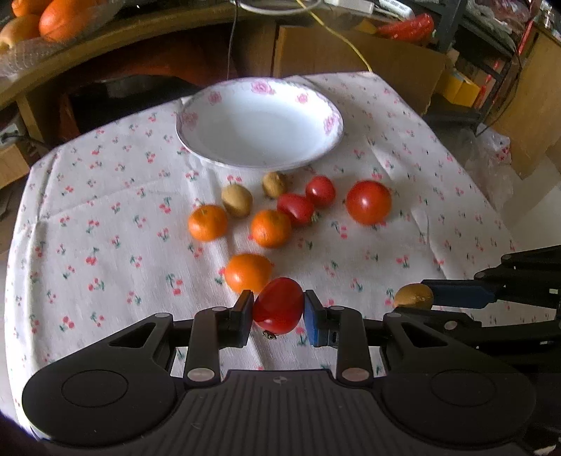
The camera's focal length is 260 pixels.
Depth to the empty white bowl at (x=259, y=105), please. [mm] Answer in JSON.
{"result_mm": 302}

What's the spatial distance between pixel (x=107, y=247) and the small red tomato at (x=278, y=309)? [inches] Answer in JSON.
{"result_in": 6.7}

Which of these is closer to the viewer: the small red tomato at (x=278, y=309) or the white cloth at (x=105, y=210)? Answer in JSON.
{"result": "small red tomato"}

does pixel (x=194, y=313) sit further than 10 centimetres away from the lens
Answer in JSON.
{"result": true}

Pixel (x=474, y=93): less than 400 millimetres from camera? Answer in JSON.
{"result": false}

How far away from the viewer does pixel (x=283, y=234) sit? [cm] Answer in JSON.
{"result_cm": 20.3}

